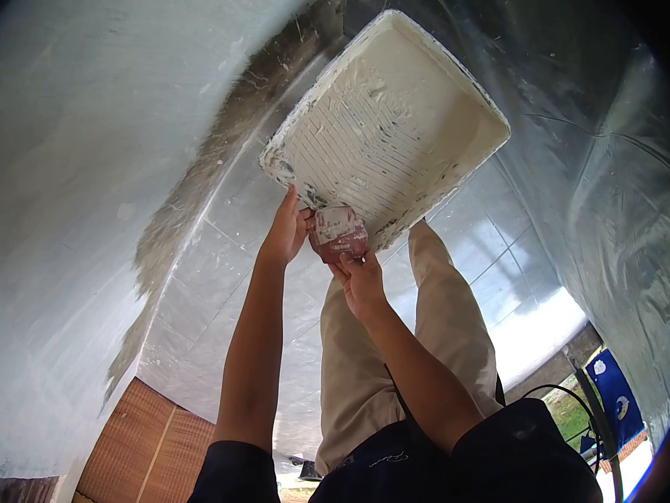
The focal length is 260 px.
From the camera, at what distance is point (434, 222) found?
3.162 ft

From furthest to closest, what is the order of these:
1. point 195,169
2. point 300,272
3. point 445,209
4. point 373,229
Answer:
point 300,272, point 445,209, point 195,169, point 373,229

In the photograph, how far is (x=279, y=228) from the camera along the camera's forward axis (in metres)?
0.372

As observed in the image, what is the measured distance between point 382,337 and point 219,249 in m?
0.897

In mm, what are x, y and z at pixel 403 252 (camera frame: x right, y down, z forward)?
(285, 2, 1038)

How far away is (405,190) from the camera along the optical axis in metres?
0.444

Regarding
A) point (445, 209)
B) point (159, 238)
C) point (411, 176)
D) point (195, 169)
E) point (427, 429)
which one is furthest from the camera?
point (445, 209)

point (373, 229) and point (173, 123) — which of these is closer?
point (173, 123)

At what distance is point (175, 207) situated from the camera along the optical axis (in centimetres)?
58.6

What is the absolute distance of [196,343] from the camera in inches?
52.47

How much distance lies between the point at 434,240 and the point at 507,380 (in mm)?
1733

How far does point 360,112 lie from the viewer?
38.7 centimetres

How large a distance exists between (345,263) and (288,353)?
1.085m

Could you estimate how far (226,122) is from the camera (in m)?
0.514

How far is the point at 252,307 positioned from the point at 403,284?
86.5 centimetres

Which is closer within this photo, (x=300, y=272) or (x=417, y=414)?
(x=417, y=414)

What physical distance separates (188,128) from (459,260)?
3.528 ft

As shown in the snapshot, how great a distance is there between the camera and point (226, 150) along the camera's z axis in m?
0.675

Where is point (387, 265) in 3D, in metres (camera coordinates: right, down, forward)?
(0.217, 0.056, 1.050)

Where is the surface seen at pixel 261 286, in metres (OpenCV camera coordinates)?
(-0.101, 0.049, 0.344)

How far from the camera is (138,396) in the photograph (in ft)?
5.272

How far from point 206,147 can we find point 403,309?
1016 mm

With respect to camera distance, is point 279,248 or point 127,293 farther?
point 127,293
